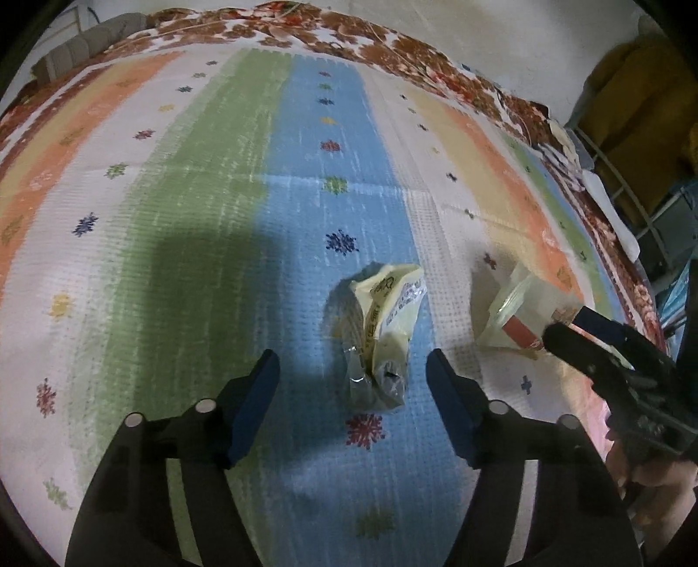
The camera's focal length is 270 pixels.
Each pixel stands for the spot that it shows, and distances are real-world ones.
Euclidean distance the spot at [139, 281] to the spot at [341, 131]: 9.4 in.
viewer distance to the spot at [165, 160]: 6.4 in.
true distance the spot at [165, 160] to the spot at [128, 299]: 4.9 in.
